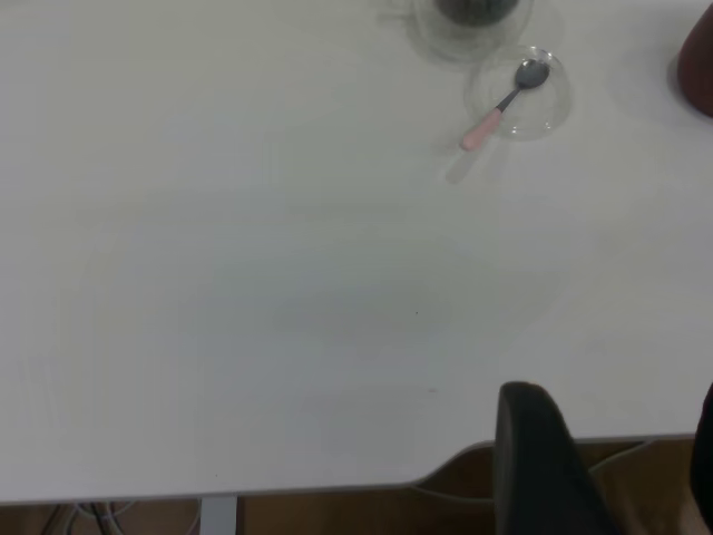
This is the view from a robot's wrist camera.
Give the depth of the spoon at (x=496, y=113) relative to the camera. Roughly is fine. 57 cm
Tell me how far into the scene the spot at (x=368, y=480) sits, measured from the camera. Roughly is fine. 45 cm
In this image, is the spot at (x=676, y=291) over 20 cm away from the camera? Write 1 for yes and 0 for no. 1
